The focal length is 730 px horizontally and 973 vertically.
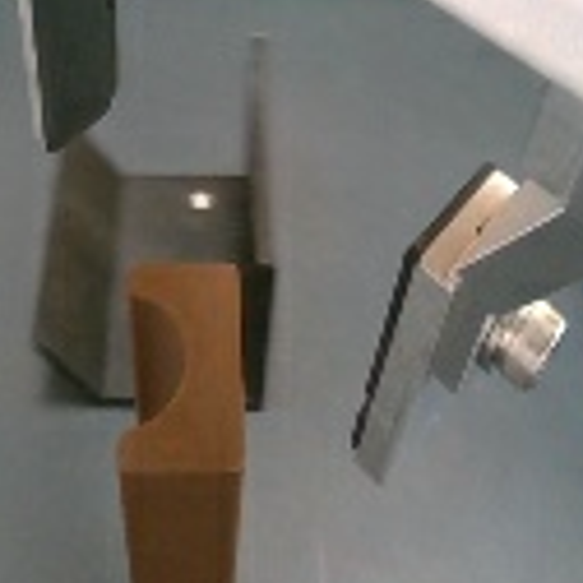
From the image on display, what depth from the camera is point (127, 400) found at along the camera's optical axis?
0.34 meters

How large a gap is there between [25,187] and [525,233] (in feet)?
1.19

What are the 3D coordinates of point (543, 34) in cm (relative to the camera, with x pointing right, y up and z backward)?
(2.4, 1.8, -7.7)

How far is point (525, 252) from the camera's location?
103mm

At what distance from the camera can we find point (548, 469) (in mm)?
352

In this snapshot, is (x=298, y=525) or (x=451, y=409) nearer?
(x=298, y=525)

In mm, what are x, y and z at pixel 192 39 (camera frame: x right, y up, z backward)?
(-68, 126, -498)

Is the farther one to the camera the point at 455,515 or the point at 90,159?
the point at 90,159

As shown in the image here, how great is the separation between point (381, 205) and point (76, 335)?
0.615 ft

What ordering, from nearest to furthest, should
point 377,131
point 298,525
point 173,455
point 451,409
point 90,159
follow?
point 173,455, point 298,525, point 451,409, point 90,159, point 377,131

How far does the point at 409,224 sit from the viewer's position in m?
0.43

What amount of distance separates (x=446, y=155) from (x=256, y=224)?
6.81 inches

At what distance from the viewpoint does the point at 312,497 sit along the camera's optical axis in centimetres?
32.9

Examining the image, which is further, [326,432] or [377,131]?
[377,131]

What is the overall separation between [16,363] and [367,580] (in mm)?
186

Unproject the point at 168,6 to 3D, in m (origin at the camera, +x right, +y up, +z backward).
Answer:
(-0.086, 0.149, -0.516)

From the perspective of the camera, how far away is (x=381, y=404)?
0.427 ft

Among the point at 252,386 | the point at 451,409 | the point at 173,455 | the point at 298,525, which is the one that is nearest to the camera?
the point at 173,455

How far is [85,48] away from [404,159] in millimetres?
327

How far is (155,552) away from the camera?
17.7 cm

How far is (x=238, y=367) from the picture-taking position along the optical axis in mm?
172

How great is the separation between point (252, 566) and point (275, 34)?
0.972ft

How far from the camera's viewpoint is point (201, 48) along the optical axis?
494mm
